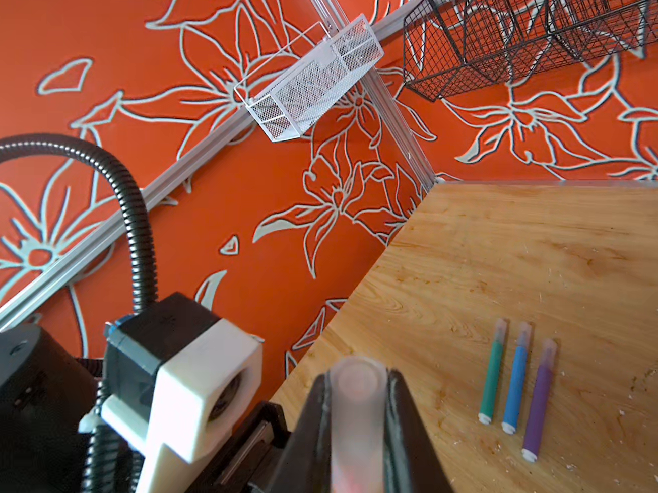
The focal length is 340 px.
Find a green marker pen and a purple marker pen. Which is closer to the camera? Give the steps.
Green marker pen: pixel (492, 375), depth ≈ 44.6 cm
Purple marker pen: pixel (539, 401), depth ≈ 39.4 cm
Compare the depths: 39.4 < 44.6
Answer: purple marker pen
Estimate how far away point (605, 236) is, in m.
0.508
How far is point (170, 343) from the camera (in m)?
0.119
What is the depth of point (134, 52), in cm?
57.9
